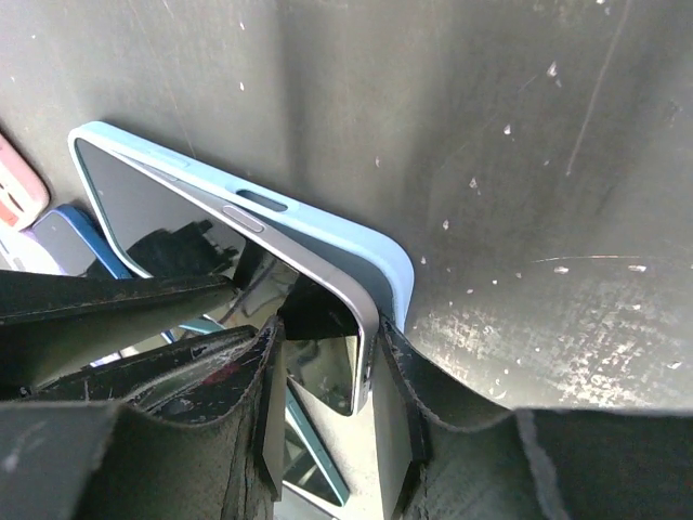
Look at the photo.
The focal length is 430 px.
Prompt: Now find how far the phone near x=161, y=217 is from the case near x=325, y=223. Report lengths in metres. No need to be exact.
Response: 0.07 m

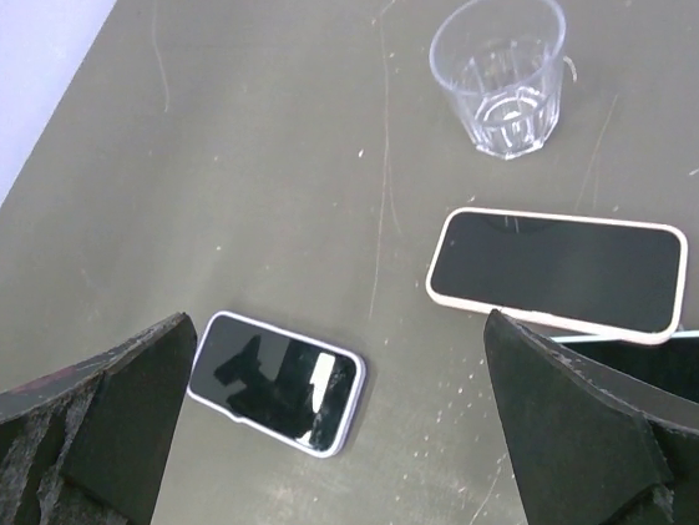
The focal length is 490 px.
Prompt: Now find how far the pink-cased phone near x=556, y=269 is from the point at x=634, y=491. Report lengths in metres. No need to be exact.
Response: 0.25 m

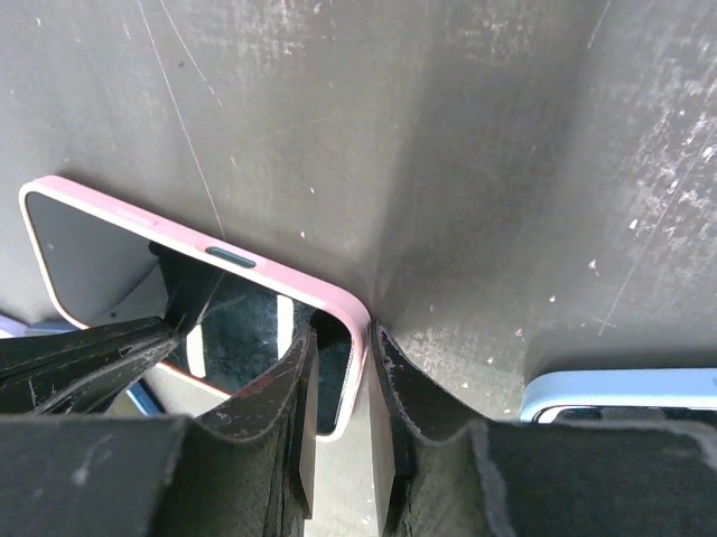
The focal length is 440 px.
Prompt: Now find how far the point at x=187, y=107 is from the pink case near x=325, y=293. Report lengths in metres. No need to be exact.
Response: 0.07 m

